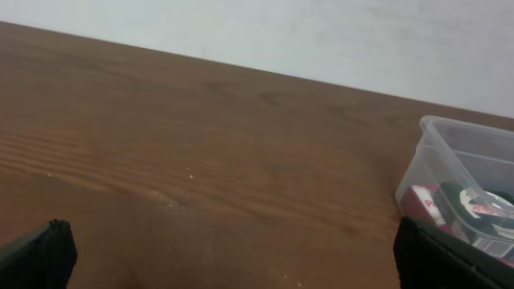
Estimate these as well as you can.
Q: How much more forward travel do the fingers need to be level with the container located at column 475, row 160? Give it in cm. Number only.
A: 23.3
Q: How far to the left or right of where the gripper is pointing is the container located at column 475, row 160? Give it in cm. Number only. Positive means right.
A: +26.9
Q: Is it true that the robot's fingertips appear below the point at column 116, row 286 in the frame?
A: no
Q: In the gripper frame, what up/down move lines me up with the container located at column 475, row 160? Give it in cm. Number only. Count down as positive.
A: +13.0
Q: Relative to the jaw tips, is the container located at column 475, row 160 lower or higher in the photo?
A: higher
